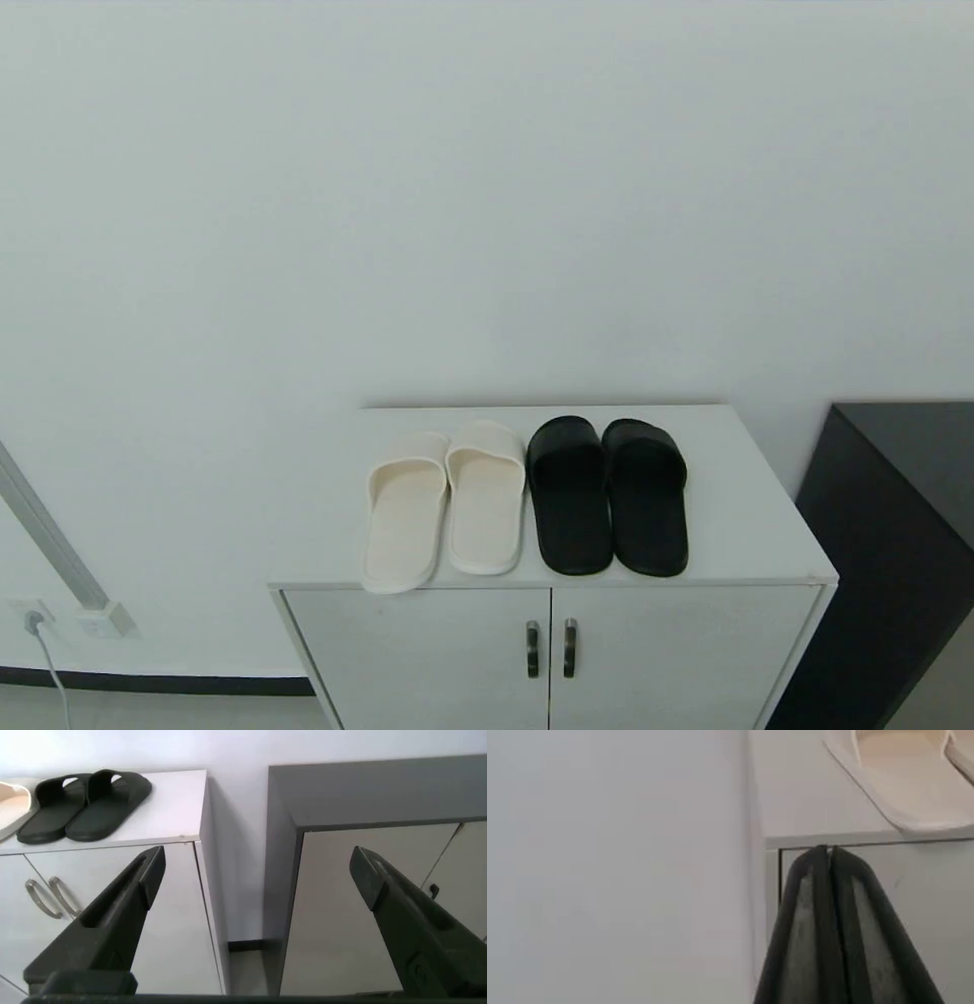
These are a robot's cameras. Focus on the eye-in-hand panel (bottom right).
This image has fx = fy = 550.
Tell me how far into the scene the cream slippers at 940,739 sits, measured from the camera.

about 34 cm

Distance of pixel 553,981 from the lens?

about 67 cm

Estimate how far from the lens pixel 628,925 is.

about 62 cm

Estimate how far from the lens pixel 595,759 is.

about 52 cm

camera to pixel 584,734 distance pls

about 51 cm

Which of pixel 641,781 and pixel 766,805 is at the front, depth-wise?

pixel 766,805

